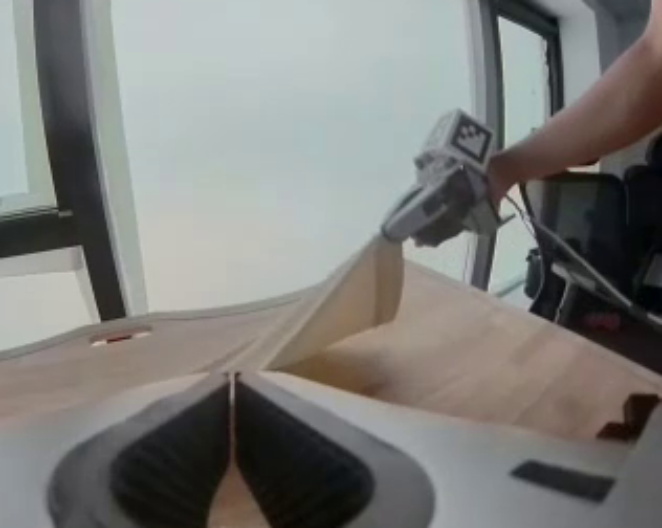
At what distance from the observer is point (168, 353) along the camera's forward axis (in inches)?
17.97

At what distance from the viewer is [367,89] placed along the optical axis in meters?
1.025

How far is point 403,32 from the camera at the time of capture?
1038 millimetres

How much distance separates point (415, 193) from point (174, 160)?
0.651m

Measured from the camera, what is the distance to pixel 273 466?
94 millimetres

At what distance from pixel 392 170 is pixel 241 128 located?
61.1 centimetres

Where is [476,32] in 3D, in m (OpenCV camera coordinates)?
(0.735, -1.004, 1.237)

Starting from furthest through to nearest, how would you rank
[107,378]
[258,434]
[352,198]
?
1. [352,198]
2. [107,378]
3. [258,434]

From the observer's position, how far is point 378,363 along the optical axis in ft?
1.574

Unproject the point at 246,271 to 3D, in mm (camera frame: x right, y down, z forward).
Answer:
(-269, 27, 993)

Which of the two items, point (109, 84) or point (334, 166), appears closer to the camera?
point (109, 84)

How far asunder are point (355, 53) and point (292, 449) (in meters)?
1.157

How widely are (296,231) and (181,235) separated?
38.2 centimetres

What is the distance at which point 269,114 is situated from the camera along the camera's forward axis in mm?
862

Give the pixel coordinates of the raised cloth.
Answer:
(352,304)

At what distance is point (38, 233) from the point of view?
554 millimetres

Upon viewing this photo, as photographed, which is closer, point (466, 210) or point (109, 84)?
point (466, 210)

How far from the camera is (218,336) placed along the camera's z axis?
0.512 metres
